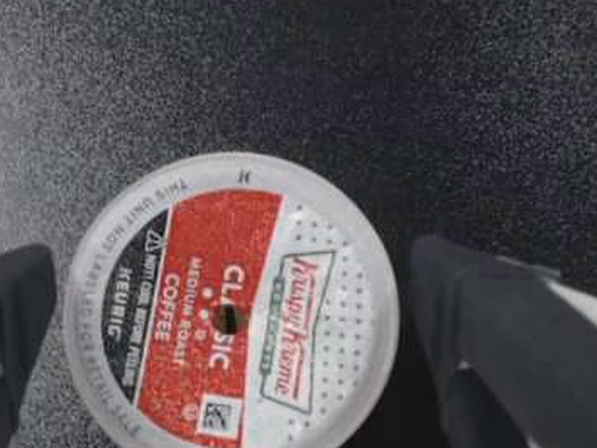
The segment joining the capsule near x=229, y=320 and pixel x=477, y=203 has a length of six centimetres.
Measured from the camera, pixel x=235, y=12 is twenty-one centimetres away.
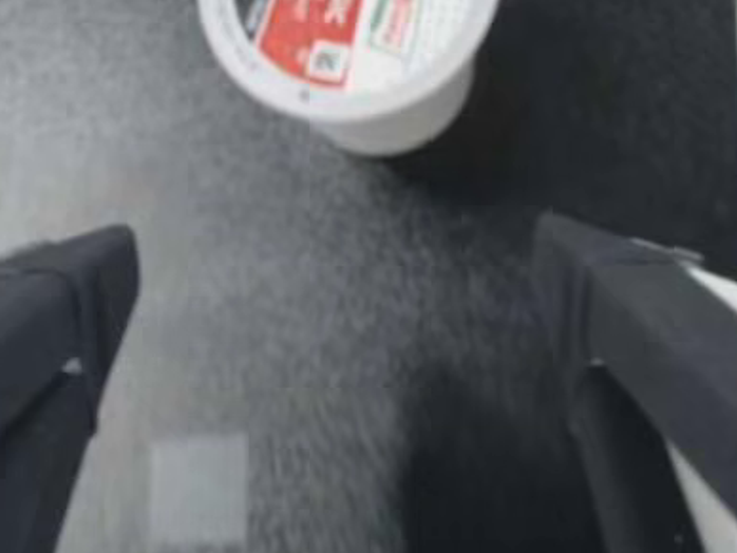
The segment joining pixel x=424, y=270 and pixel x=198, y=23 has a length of seven centimetres.
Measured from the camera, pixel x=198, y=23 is twenty-four centimetres away.
